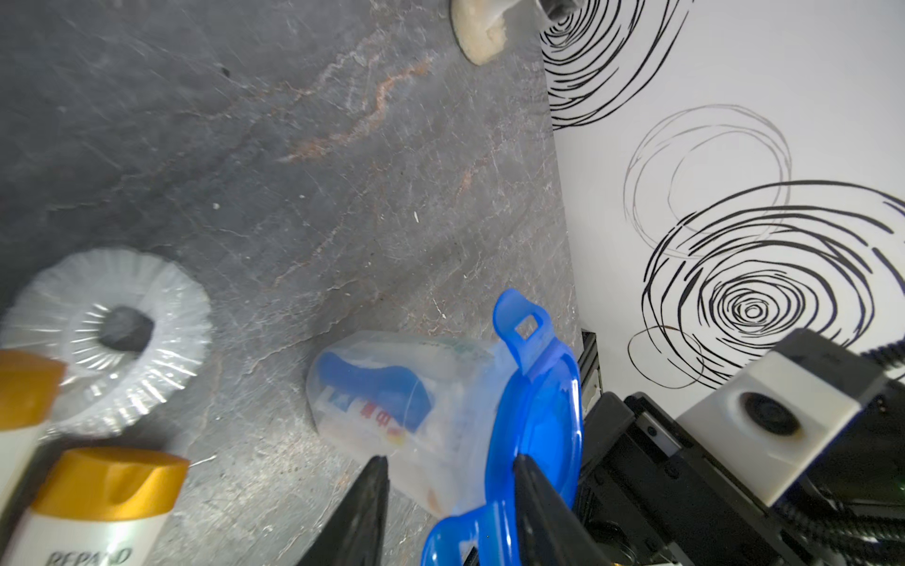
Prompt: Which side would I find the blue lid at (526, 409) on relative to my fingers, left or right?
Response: right

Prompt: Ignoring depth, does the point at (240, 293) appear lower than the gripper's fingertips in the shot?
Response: no

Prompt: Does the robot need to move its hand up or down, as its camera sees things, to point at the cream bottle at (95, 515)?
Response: down

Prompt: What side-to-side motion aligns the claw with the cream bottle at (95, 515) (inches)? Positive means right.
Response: -5.3

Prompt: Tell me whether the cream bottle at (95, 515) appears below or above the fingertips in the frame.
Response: below

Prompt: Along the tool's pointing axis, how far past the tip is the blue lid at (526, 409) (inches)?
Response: 0.5

